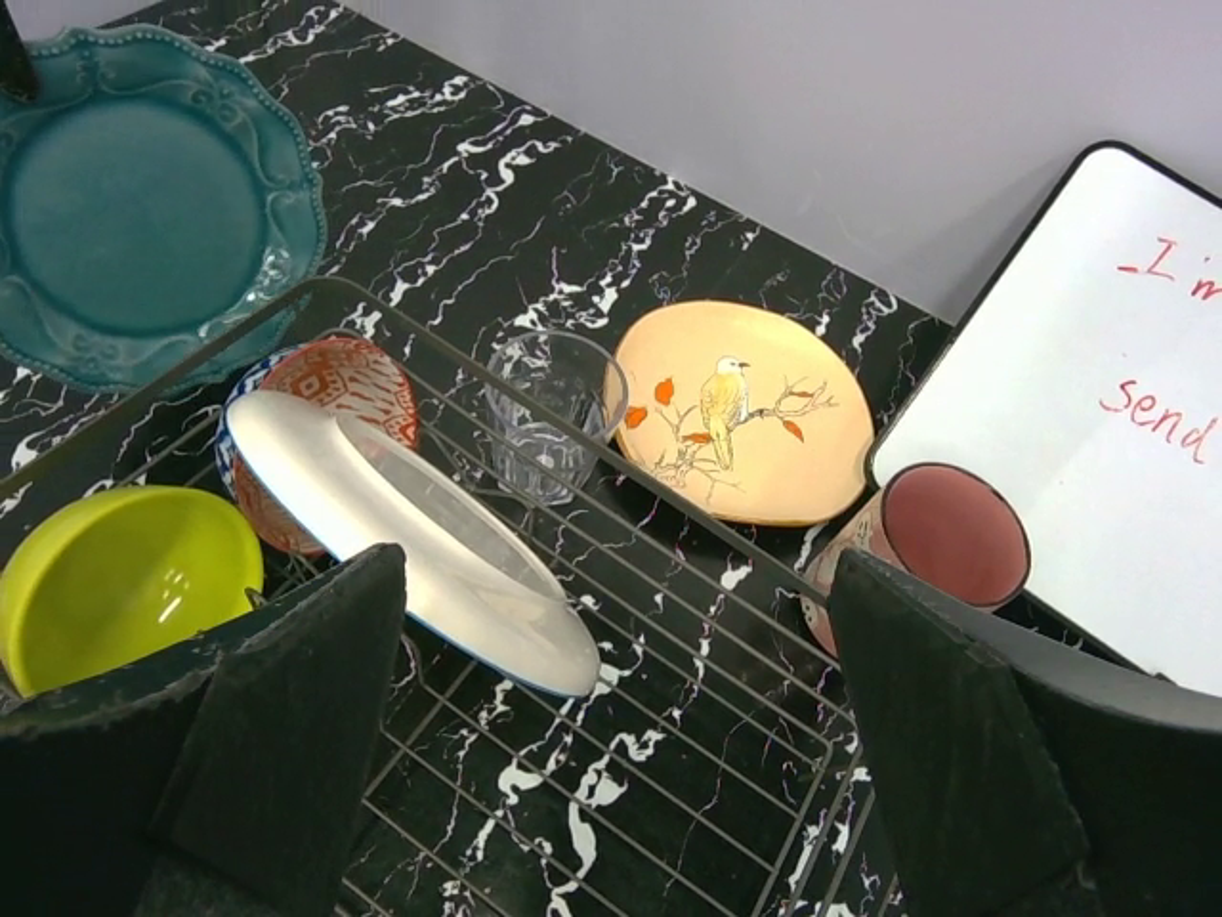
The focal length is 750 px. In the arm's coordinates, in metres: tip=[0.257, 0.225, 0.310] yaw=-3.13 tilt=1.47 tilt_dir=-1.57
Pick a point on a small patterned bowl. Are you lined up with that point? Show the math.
Small patterned bowl: at (340, 373)
Going straight down, the gripper lands at: (522, 821)
Error right in the image: about -0.120 m
Error up in the image: about 0.203 m
Image right, in the arm's axes = (cos(yaw), sin(yaw)) = (cos(-3.13), sin(-3.13)) = (-1.000, -0.012)
Image up, in the arm's axes = (-sin(yaw), cos(yaw)) = (0.012, -1.000)
Move = error right * image right + error up * image up = -0.120 * (-1.000, -0.012) + 0.203 * (0.012, -1.000) = (0.122, -0.202) m
Goal = tip + move = (0.257, 0.225) + (0.122, -0.202) = (0.379, 0.023) m
Distance to move = sqrt(0.122^2 + (-0.202)^2) = 0.236 m
Lined up (within 0.02 m)? 0.236 >= 0.02, so no
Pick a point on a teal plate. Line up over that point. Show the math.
Teal plate: at (163, 186)
Going straight down, the gripper lands at: (522, 821)
Error right in the image: about -0.224 m
Error up in the image: about 0.285 m
Image right, in the arm's axes = (cos(yaw), sin(yaw)) = (cos(-3.13), sin(-3.13)) = (-1.000, -0.012)
Image up, in the arm's axes = (-sin(yaw), cos(yaw)) = (0.012, -1.000)
Move = error right * image right + error up * image up = -0.224 * (-1.000, -0.012) + 0.285 * (0.012, -1.000) = (0.227, -0.282) m
Goal = tip + move = (0.257, 0.225) + (0.227, -0.282) = (0.484, -0.057) m
Distance to move = sqrt(0.227^2 + (-0.282)^2) = 0.362 m
Lined up before moving (within 0.02 m)? 0.362 >= 0.02, so no
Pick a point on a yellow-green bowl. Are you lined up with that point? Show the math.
Yellow-green bowl: at (138, 568)
Going straight down, the gripper lands at: (522, 821)
Error right in the image: about -0.192 m
Error up in the image: about 0.089 m
Image right, in the arm's axes = (cos(yaw), sin(yaw)) = (cos(-3.13), sin(-3.13)) = (-1.000, -0.012)
Image up, in the arm's axes = (-sin(yaw), cos(yaw)) = (0.012, -1.000)
Move = error right * image right + error up * image up = -0.192 * (-1.000, -0.012) + 0.089 * (0.012, -1.000) = (0.193, -0.087) m
Goal = tip + move = (0.257, 0.225) + (0.193, -0.087) = (0.450, 0.138) m
Distance to move = sqrt(0.193^2 + (-0.087)^2) = 0.212 m
Lined up (within 0.02 m)? 0.212 >= 0.02, so no
